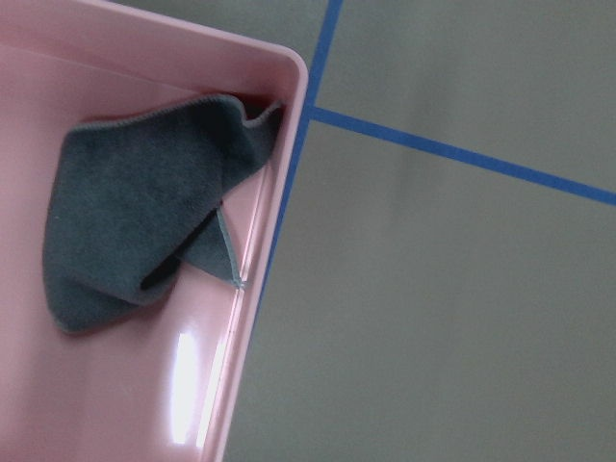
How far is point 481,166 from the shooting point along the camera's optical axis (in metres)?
0.350

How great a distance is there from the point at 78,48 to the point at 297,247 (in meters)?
0.198

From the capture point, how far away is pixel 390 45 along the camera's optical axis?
33.8cm

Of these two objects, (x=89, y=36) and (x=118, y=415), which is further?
(x=118, y=415)

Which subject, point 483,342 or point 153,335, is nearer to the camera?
point 153,335

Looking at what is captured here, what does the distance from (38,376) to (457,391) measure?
12.45 inches

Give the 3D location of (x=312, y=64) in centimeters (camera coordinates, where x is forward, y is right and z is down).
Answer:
(33.3, 0.2, -12.4)

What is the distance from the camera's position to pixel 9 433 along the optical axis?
1.036 feet

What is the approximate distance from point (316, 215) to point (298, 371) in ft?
0.394

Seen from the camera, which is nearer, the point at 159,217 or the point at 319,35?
the point at 159,217

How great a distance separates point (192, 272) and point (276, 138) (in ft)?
0.385

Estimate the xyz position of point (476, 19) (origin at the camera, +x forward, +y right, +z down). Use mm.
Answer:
(345, 130, -163)

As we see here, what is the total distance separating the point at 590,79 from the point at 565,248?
0.138 metres

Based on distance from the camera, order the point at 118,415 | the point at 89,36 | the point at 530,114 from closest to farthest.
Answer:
the point at 89,36 < the point at 118,415 < the point at 530,114

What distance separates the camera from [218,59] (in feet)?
0.832

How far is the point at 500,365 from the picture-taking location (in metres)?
0.360

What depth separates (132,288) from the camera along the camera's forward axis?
274 mm

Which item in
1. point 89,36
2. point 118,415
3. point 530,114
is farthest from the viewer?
point 530,114

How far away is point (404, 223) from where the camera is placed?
0.345 metres

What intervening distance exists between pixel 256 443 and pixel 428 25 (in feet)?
1.134

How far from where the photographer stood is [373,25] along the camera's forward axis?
336mm

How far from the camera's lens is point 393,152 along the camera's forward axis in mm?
342

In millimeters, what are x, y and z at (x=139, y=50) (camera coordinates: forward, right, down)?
(267, -102, -107)
